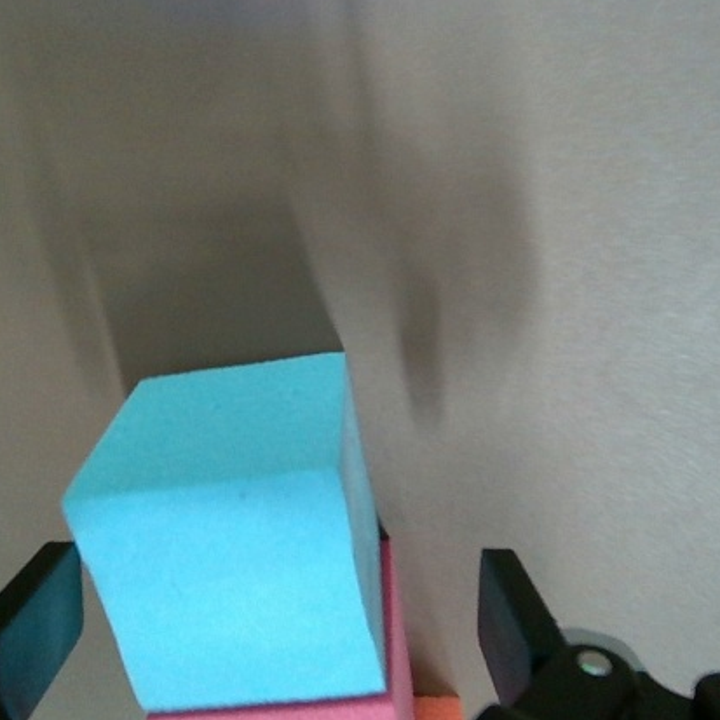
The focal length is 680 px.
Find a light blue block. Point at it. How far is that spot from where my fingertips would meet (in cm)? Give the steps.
Where the fingertips would meet: pixel (282, 581), depth ≈ 16.4 cm
Light blue block: pixel (220, 502), depth ≈ 13.1 cm
Forward = object depth − fingertip depth = 13.1 − 16.4 = -3.3 cm
Right of the fingertips ≈ -1.0 cm
Down from the fingertips ≈ -2.8 cm
Distance = √(forward² + right² + down²) = √((-3.3)² + (-1.0)² + (-2.8)²) = 4.4 cm
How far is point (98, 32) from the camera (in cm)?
16.6
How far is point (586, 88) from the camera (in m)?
0.148
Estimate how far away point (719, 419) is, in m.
0.170
